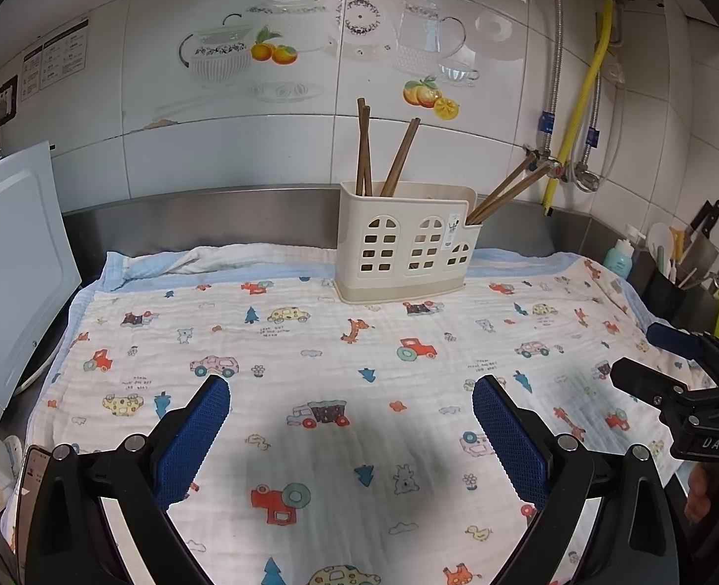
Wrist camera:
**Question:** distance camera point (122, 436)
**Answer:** 187 mm

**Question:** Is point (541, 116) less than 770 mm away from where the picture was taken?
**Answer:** yep

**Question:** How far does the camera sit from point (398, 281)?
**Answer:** 387 mm

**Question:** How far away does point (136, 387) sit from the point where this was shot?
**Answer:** 234 mm

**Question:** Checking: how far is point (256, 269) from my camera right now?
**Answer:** 421 mm

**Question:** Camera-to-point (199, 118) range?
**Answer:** 337 mm

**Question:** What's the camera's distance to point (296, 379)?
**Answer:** 280 mm

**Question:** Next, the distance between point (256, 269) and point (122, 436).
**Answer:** 292 mm

